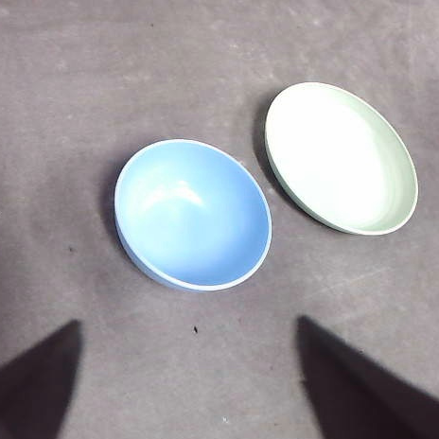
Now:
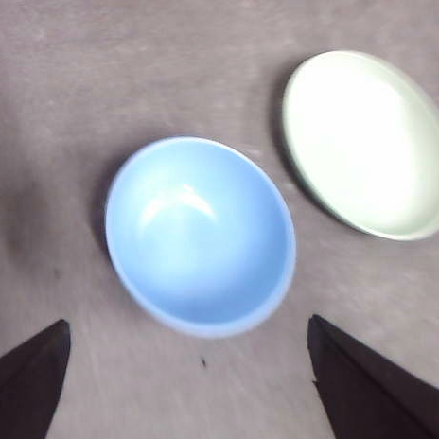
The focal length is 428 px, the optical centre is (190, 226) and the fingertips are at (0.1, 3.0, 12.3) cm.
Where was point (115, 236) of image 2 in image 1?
[122, 212]
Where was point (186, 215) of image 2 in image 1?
[181, 206]
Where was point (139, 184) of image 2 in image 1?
[142, 176]
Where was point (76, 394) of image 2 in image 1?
[85, 348]
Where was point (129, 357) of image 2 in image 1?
[131, 321]
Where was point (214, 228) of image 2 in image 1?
[204, 217]
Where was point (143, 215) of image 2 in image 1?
[145, 202]
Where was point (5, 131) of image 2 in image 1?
[31, 137]
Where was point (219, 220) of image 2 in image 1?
[209, 211]
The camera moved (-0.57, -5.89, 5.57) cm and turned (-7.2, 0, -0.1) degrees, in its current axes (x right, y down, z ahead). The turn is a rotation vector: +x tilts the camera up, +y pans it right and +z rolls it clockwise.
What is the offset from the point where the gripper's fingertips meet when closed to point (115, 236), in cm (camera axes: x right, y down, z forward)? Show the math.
In image 1: (122, 212)
Lens distortion: small
Without the rotation = (122, 212) rotated by (7.2, 0, 0.1) degrees = (121, 158)
Shift in y = 158 - 236 = -78 px
Pixels from centre = 158 - 226 = -68 px
Depth = (focal length * move down - pixels from centre * move ahead) / shift = (428 * (-5.89) - (-68) * 5.57) / (-78) = (-2520.92 - (-378.76)) / (-78) = -2142.16 / (-78) = 27.5 cm
Right of the camera = (x - centre x) * depth / focal length = (115 - 190) * 27.5 / 428 = -4.8 cm
Down from the camera = (y - centre y) * depth / focal length = (236 - 226) * 27.5 / 428 = 0.6 cm
Offset = (right, down, depth) - fingertips = (-4.8, 0.6, 27.5) - (0.1, 3.0, 12.3) = (-4.9, -2.4, 15.2) cm
Between the fingers? no
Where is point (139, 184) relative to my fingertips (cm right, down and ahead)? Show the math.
In image 1: (142, 176)
Lens distortion: small
Without the rotation = (142, 176) rotated by (7.2, 0, 0.1) degrees = (141, 120)
Shift in y = 120 - 184 = -64 px
Pixels from centre = 120 - 226 = -106 px
Depth = (focal length * move down - pixels from centre * move ahead) / shift = (428 * (-5.89) - (-106) * 5.57) / (-64) = (-2520.92 - (-590.42)) / (-64) = -1930.5 / (-64) = 30.2 cm
Right of the camera = (x - centre x) * depth / focal length = (139 - 190) * 30.2 / 428 = -3.6 cm
Down from the camera = (y - centre y) * depth / focal length = (184 - 226) * 30.2 / 428 = -3.0 cm
Offset = (right, down, depth) - fingertips = (-3.6, -3.0, 30.2) - (0.1, 3.0, 12.3) = (-3.7, -6.0, 17.9) cm
Between the fingers? no
